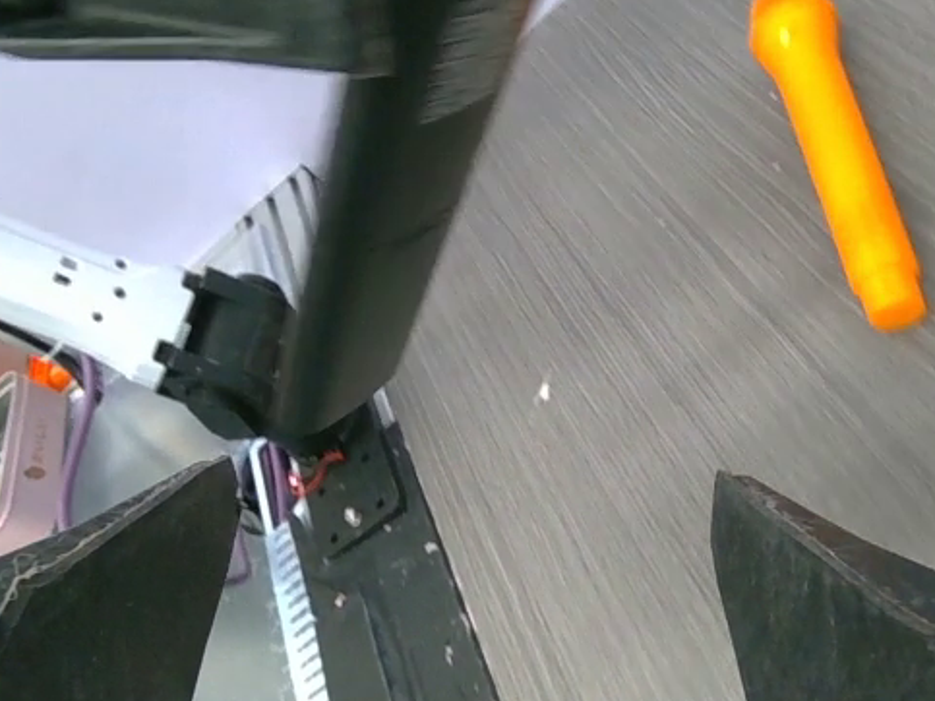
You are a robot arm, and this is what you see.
Q1. How far away does the dark bar located at <388, 194> sit from the point where this was shot (cm)? Roughly is fine. Tell me briefly.
A1. From the viewpoint of this photo, the dark bar located at <388, 194> is 14cm away.

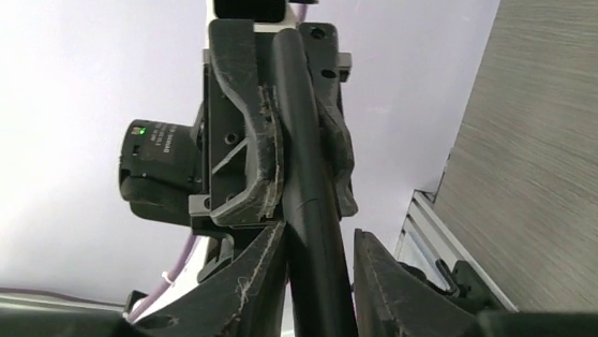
Q2. How far away does the remote control located at <314, 238> sit from the point where this was shot (cm)? Roughly is fine. Tell me briefly.
A2. From the viewpoint of this photo, the remote control located at <314, 238> is 13cm away.

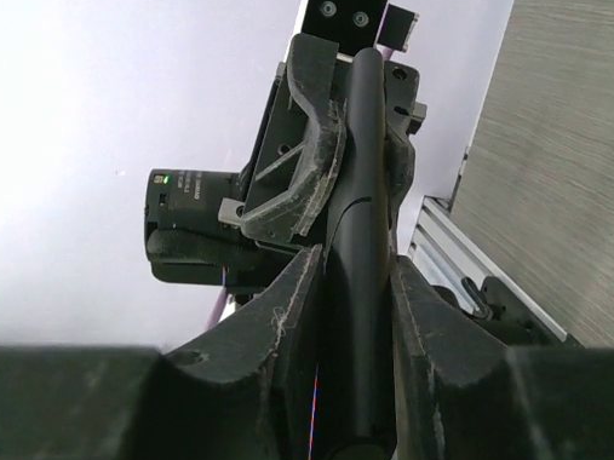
Q3. How far away does the remote control located at <360, 191> sit from the point where this was shot (cm)? Roughly is fine. Tell me briefly.
A3. From the viewpoint of this photo, the remote control located at <360, 191> is 14cm away.

